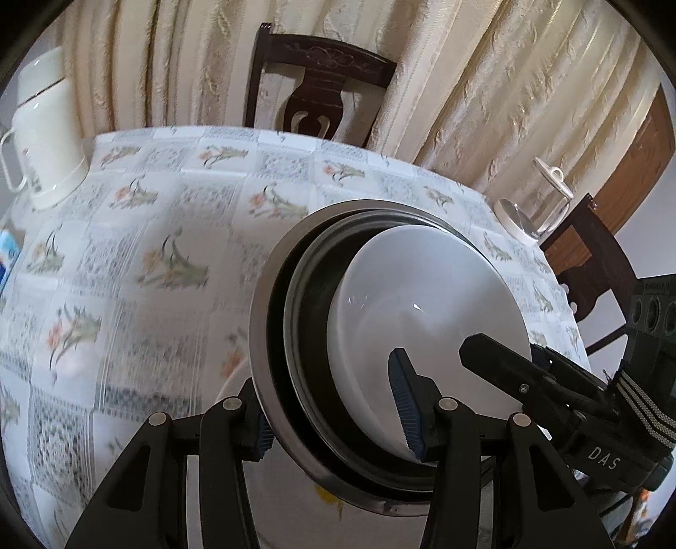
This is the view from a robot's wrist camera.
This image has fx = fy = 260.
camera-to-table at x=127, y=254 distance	20.8 centimetres.
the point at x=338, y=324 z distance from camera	9.0 centimetres.
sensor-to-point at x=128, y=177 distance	26.3 centimetres.
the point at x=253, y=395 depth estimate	8.2 centimetres.
